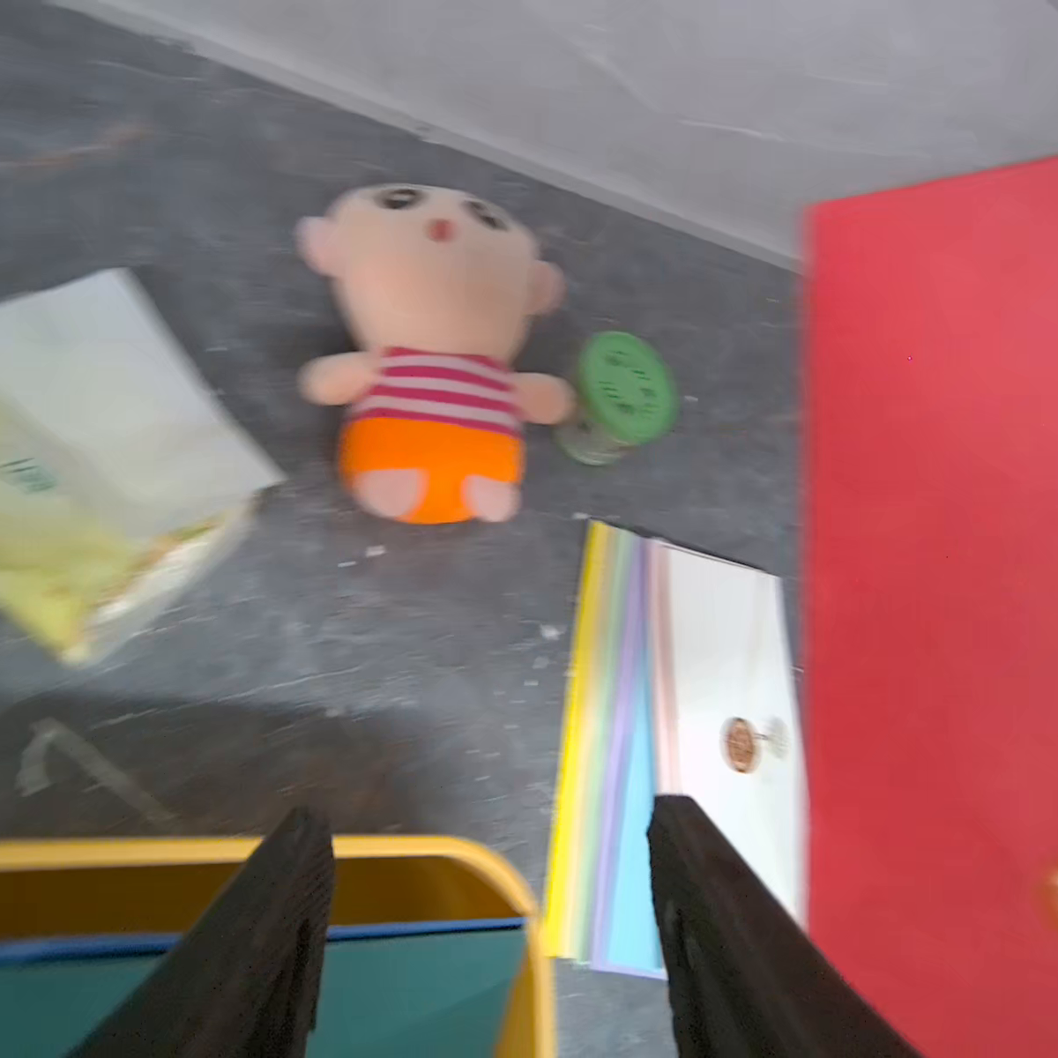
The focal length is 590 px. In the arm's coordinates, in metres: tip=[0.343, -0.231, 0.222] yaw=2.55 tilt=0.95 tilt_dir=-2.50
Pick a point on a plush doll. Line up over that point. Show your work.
Plush doll: at (436, 270)
Where the gripper would land: (300, 801)
Offset right in the image: about 0.024 m
Offset up in the image: about 0.224 m
Image right, in the arm's axes = (cos(yaw), sin(yaw)) = (cos(2.55), sin(2.55)) = (-0.830, 0.558)
Image up, in the arm's axes = (-sin(yaw), cos(yaw)) = (-0.558, -0.830)
Move = offset right * image right + offset up * image up = 0.024 * (-0.830, 0.558) + 0.224 * (-0.558, -0.830) = (-0.145, -0.173) m
Target = tip + move = (0.343, -0.231) + (-0.145, -0.173) = (0.198, -0.404) m
Distance to move = sqrt((-0.145)^2 + (-0.173)^2) = 0.226 m
Lined up to begin with (within 0.02 m)? 0.226 >= 0.02, so no
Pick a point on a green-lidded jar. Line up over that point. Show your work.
Green-lidded jar: at (625, 391)
Where the gripper would land: (300, 801)
Offset right in the image: about 0.159 m
Offset up in the image: about 0.214 m
Image right, in the arm's axes = (cos(yaw), sin(yaw)) = (cos(2.55), sin(2.55)) = (-0.830, 0.558)
Image up, in the arm's axes = (-sin(yaw), cos(yaw)) = (-0.558, -0.830)
Move = offset right * image right + offset up * image up = 0.159 * (-0.830, 0.558) + 0.214 * (-0.558, -0.830) = (-0.251, -0.089) m
Target = tip + move = (0.343, -0.231) + (-0.251, -0.089) = (0.092, -0.320) m
Distance to move = sqrt((-0.251)^2 + (-0.089)^2) = 0.266 m
Lined up to begin with (within 0.02 m)? 0.266 >= 0.02, so no
